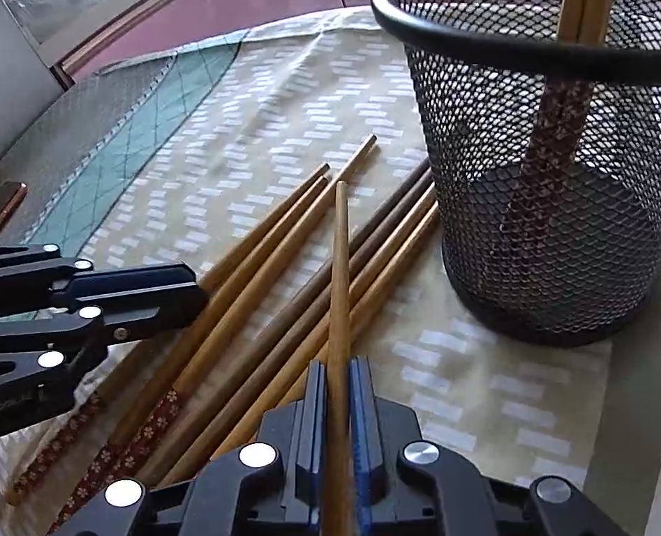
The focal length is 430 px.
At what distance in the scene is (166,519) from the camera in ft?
0.215

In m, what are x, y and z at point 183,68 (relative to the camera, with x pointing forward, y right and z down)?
(0.336, -0.131, -0.177)

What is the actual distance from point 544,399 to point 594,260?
45 mm

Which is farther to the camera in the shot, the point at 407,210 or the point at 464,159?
the point at 407,210

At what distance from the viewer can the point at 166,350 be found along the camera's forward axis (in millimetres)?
162

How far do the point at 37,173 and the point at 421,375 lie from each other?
396mm

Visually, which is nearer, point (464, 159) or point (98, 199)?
point (464, 159)

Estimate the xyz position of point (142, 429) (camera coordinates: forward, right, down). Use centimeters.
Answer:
(13.9, -6.9, 5.9)

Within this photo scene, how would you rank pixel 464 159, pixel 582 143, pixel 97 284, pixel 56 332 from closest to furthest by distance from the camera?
pixel 582 143 → pixel 464 159 → pixel 56 332 → pixel 97 284

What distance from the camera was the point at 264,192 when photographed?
20.3 centimetres

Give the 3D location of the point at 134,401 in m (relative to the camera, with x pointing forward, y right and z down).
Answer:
(0.148, -0.076, 0.051)

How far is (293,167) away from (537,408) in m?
0.155

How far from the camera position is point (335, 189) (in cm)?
18.6

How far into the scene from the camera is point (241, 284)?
0.170 metres

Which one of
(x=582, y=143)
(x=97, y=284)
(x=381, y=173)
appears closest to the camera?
(x=582, y=143)

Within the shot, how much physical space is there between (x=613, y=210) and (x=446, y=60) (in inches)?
1.81

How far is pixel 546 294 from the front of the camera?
104mm

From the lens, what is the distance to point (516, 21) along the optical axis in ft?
0.326

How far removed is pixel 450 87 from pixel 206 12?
797mm

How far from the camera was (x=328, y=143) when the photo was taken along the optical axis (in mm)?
211

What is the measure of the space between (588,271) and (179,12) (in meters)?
0.785

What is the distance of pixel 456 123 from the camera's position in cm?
8.2

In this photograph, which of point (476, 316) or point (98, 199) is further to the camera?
point (98, 199)
